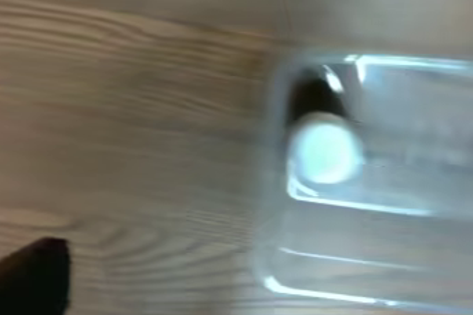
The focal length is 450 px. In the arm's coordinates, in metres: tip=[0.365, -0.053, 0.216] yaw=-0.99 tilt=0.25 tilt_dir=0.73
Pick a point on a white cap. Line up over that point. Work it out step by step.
White cap: at (324, 142)
Where the gripper would land: (288, 87)
Gap right in the image ≈ 0.018 m
Gap up in the image ≈ -0.006 m
Image right, in the arm's axes = (cos(yaw), sin(yaw)) = (cos(-0.99), sin(-0.99)) = (0.549, -0.836)
Image up, in the arm's axes = (-sin(yaw), cos(yaw)) = (0.836, 0.549)
Move = gap right × image right + gap up × image up = 0.018 × (0.549, -0.836) + (-0.006) × (0.836, 0.549) = (0.005, -0.018) m
New position = tip + move = (0.365, -0.053) + (0.005, -0.018) = (0.370, -0.071) m
Distance to move = √(0.005² + (-0.018)²) = 0.019 m
Lined up to begin with (within 0.02 m)? 0.019 < 0.02, so yes
